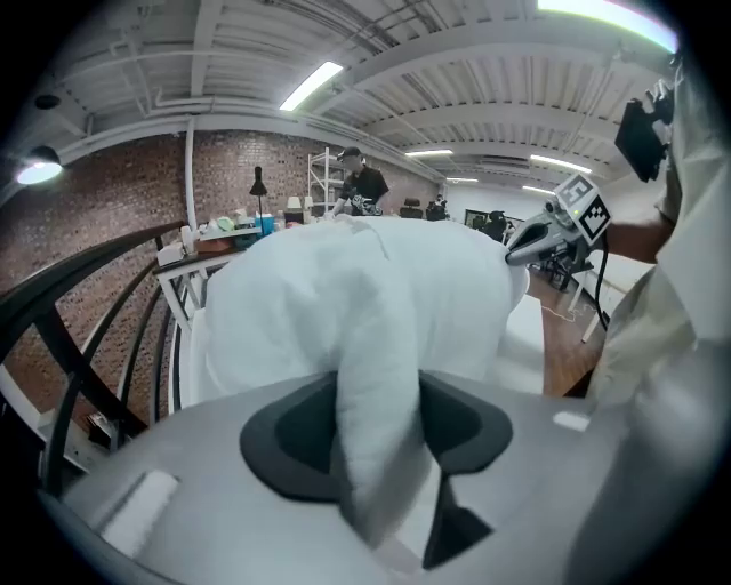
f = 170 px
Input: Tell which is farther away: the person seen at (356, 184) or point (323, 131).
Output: Point (323, 131)
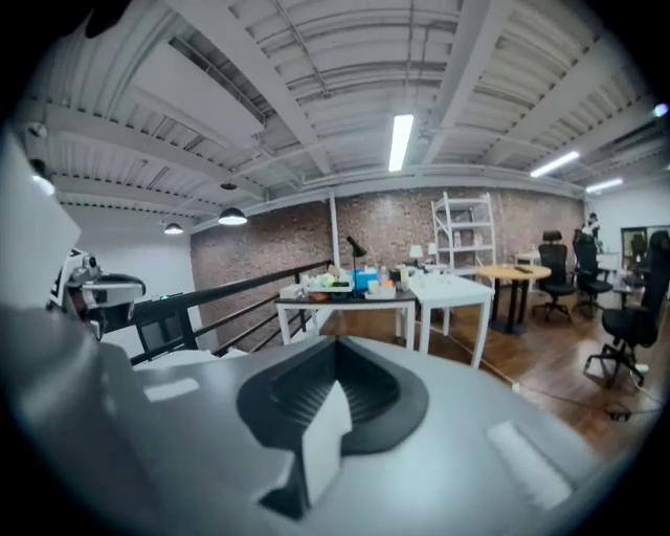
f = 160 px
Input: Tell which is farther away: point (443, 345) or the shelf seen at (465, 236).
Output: The shelf seen at (465, 236)
